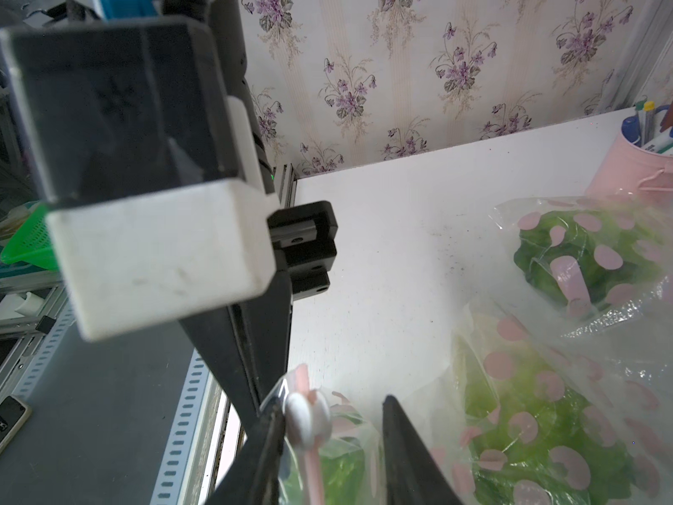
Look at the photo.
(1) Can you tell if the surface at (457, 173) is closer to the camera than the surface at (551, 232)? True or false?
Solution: False.
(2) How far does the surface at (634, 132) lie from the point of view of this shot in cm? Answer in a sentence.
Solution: Seen from the camera, the surface at (634, 132) lies at a depth of 38.5 centimetres.
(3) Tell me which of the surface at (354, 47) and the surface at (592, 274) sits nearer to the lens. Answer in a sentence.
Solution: In the depth comparison of the surface at (354, 47) and the surface at (592, 274), the closer one is the surface at (592, 274).
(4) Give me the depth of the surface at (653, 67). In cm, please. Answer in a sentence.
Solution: The surface at (653, 67) sits 54.1 centimetres from the camera.
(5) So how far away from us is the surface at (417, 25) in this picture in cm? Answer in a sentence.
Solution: The surface at (417, 25) is at a depth of 52.4 centimetres.
